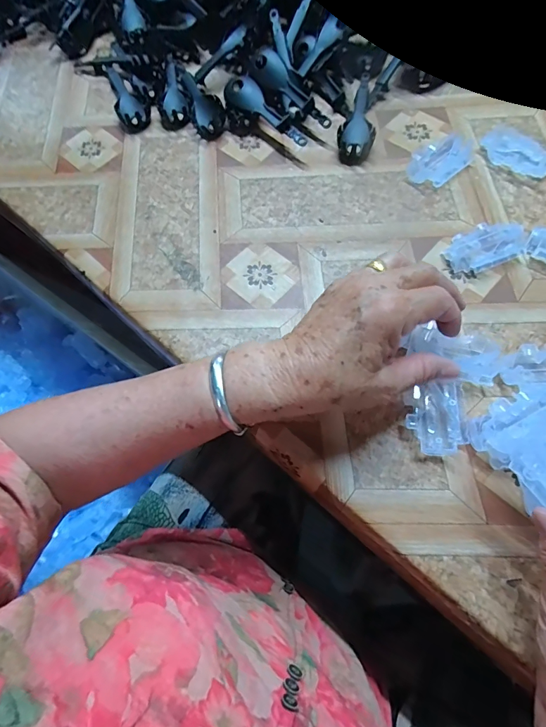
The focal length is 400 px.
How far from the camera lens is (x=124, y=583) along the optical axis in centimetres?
24.4

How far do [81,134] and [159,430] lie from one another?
0.38m

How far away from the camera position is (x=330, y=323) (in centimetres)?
24.6

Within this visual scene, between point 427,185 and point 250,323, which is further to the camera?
point 427,185

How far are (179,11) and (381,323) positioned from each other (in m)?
0.49

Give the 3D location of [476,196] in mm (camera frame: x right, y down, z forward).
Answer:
(196, -161, 382)

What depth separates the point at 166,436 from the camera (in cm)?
26.1

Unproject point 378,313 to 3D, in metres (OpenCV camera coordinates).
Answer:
(0.062, -0.029, 0.231)

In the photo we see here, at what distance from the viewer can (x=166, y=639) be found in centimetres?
21.9

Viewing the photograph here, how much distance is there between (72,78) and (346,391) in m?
0.52

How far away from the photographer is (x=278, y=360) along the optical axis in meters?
0.25

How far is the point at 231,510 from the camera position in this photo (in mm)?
441

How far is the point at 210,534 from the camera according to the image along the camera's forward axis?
0.42 metres

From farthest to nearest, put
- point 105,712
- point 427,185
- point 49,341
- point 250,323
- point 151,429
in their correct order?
point 49,341 → point 427,185 → point 250,323 → point 151,429 → point 105,712

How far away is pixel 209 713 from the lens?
0.664 ft

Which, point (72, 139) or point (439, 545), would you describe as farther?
point (72, 139)

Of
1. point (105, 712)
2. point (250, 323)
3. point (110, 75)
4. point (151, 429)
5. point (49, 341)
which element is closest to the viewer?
point (105, 712)

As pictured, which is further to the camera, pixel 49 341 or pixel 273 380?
pixel 49 341

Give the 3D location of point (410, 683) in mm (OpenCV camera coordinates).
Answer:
(138, 321, 399)

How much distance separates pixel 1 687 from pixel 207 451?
0.31m

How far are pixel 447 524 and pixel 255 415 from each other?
0.512ft

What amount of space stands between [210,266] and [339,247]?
0.399 feet

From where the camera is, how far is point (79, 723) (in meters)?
0.17
